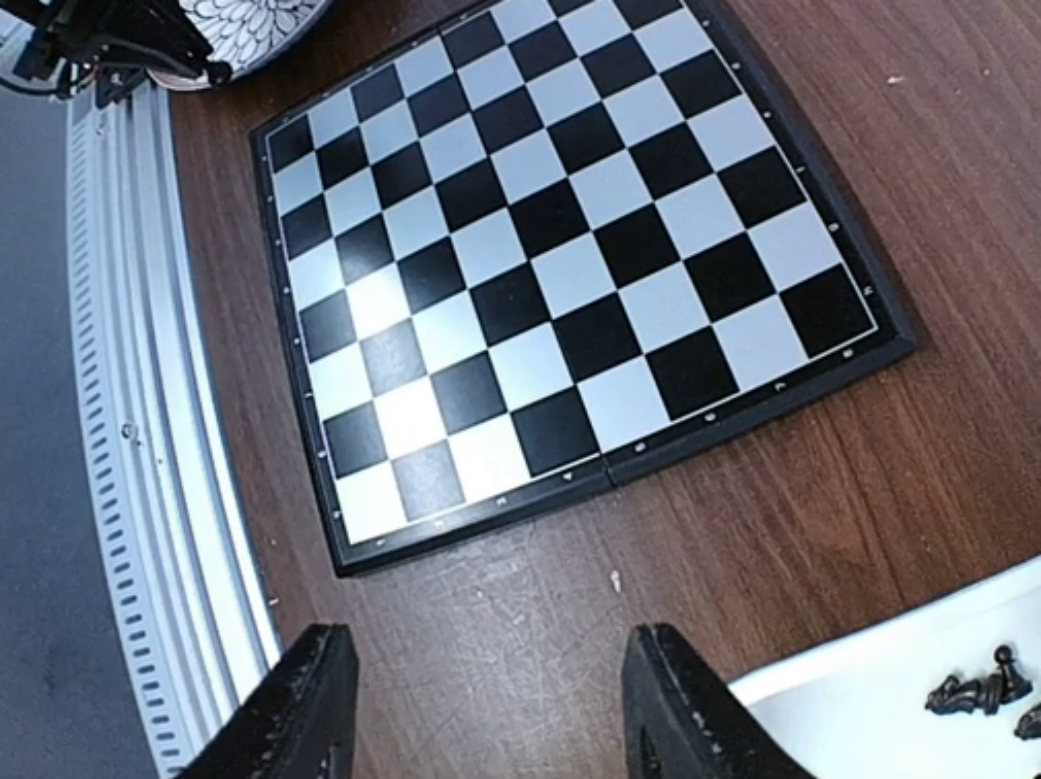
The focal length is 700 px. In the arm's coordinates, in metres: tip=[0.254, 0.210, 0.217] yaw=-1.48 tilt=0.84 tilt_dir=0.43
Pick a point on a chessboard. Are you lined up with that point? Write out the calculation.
Chessboard: at (572, 252)
Going straight down, the gripper lands at: (662, 580)
Gap right in the image: about -0.028 m
Gap up in the image: about 0.147 m
Image right, in the arm's axes = (cos(yaw), sin(yaw)) = (cos(-1.48), sin(-1.48)) = (0.091, -0.996)
Image up, in the arm's axes = (-sin(yaw), cos(yaw)) = (0.996, 0.091)
Move = gap right * image right + gap up * image up = -0.028 * (0.091, -0.996) + 0.147 * (0.996, 0.091) = (0.144, 0.041) m
New position = tip + move = (0.254, 0.210) + (0.144, 0.041) = (0.398, 0.251) m
Length of the move = sqrt(0.144^2 + 0.041^2) = 0.150 m
Lined up (within 0.02 m)? 0.150 >= 0.02, so no
